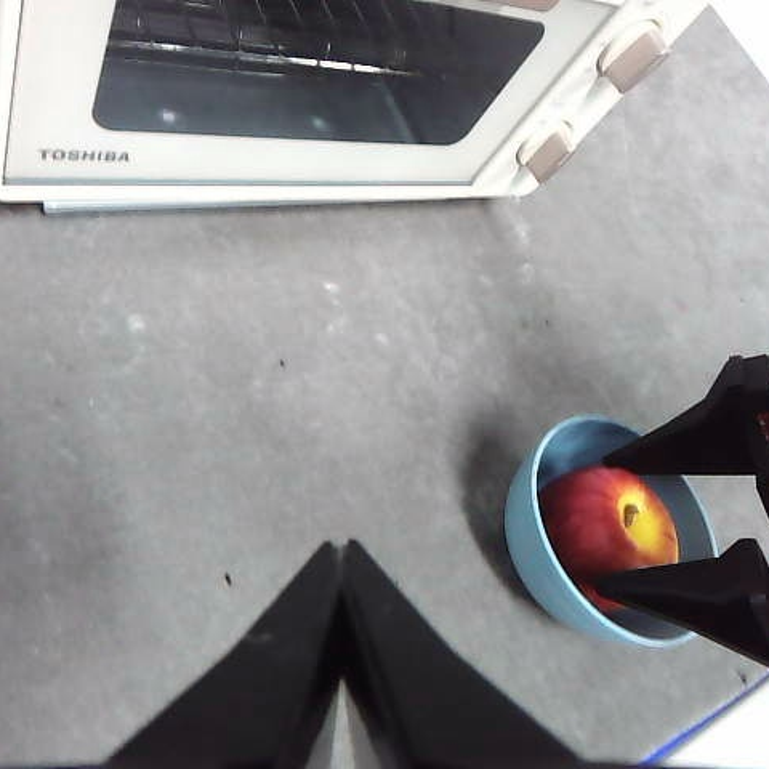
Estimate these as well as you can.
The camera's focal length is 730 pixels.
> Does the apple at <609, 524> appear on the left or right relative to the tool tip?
Right.
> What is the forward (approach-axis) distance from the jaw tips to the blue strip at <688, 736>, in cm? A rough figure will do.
20 centimeters.
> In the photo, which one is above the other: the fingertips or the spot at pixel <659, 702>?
The fingertips.
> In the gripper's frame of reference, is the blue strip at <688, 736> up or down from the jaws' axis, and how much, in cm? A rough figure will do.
25 centimeters down.
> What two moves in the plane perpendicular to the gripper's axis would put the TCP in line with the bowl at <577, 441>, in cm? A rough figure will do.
13 centimeters right / 10 centimeters down.
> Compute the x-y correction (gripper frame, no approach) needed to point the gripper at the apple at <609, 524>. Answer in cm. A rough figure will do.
13 centimeters right / 12 centimeters down.
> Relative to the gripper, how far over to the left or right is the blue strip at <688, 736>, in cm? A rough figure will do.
19 centimeters right.
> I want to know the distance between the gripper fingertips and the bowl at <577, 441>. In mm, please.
314 millimeters.
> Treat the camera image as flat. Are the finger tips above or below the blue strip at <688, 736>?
Above.
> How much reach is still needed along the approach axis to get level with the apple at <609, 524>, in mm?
209 millimeters.
